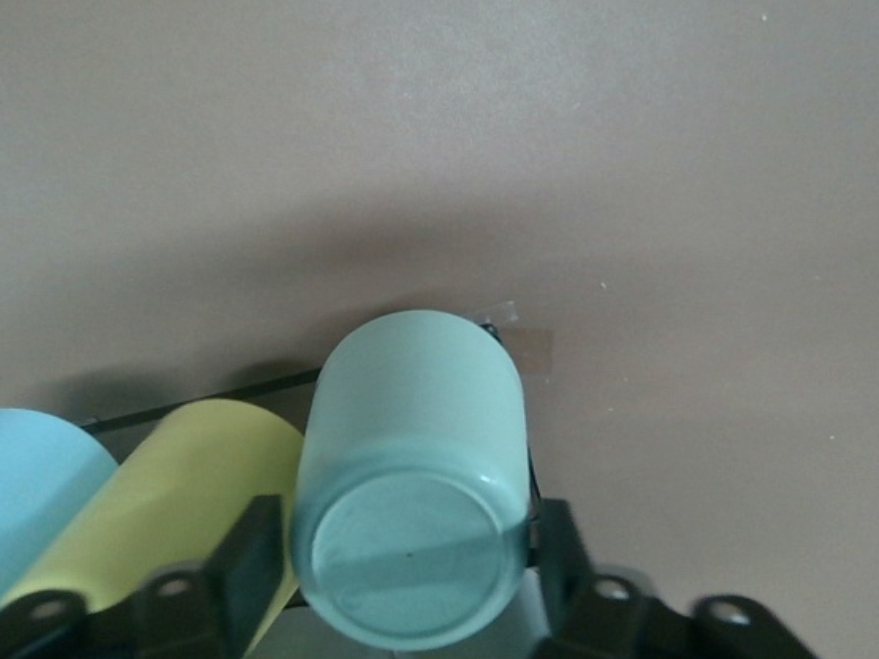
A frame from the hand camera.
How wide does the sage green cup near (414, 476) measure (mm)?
56 millimetres

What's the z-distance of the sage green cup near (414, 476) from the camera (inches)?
5.4 inches

